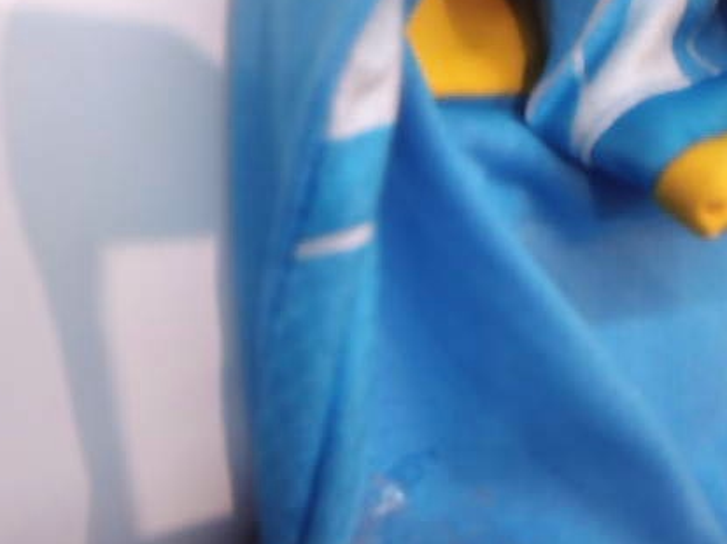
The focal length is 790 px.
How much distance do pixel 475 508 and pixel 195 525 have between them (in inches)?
1.73

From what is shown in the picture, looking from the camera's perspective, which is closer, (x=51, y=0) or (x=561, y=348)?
(x=51, y=0)

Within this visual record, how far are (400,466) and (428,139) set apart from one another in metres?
0.05

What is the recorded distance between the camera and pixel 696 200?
0.12 metres

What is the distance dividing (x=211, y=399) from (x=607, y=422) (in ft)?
0.22

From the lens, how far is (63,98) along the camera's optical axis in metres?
0.09

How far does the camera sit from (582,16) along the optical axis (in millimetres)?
119

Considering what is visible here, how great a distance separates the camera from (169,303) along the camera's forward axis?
102 mm

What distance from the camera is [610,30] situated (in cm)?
12.7

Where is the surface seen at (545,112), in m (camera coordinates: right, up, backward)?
(0.029, 0.026, -0.128)

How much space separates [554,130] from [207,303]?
0.211 feet

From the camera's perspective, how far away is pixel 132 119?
0.323 feet

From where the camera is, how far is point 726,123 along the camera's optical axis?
0.13 metres

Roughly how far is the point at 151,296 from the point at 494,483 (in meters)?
0.06

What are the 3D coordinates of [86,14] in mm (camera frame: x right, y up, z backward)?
(-33, 31, -95)

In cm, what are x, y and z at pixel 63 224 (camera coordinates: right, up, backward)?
(-3.5, 0.6, -9.4)

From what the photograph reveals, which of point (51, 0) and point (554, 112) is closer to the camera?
point (51, 0)

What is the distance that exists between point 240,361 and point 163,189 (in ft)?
0.08

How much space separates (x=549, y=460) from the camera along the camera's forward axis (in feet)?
0.43

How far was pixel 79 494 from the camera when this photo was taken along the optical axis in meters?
0.10

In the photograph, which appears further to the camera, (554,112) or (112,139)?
(554,112)
